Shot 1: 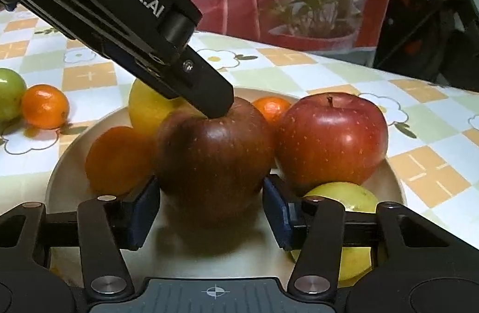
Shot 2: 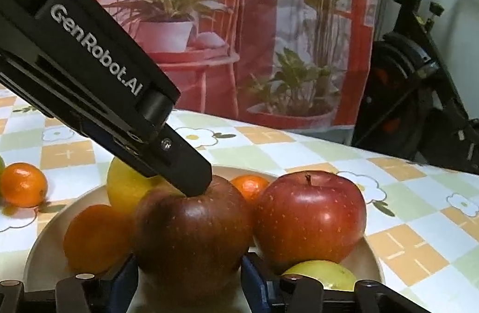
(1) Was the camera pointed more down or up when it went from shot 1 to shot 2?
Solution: Up.
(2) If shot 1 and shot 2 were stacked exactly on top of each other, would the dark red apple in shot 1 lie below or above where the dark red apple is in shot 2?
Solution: Above.
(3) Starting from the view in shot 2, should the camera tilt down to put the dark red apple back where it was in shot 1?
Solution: Yes.
